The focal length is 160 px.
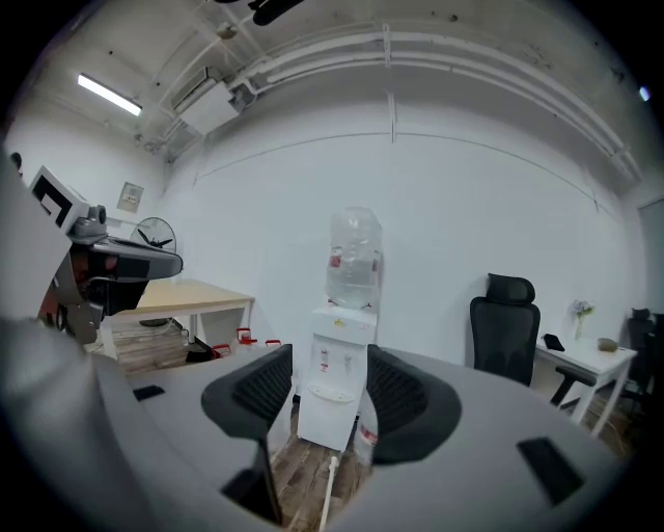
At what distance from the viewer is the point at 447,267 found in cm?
76.8

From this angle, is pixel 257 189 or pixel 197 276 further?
pixel 197 276

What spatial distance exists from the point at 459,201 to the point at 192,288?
197.8 cm

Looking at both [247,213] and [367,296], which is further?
[247,213]

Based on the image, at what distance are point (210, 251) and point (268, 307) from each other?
0.94 m

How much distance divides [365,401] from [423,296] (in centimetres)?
64.4

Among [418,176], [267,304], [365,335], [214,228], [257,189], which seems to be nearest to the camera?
[365,335]

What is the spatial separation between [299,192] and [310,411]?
4.554 feet

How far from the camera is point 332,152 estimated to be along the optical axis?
1051 millimetres

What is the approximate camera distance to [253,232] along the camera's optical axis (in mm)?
1197

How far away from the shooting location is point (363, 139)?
98.5 centimetres

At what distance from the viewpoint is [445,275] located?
2.518 ft

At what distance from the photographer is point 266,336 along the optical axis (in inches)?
42.22

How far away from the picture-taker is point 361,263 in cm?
68.2

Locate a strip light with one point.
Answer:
(108,94)

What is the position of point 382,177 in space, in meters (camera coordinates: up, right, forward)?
(0.608, 0.337, 0.923)

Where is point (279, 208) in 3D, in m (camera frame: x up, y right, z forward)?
(0.472, -0.397, 1.137)

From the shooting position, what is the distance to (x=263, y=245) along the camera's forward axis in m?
1.15
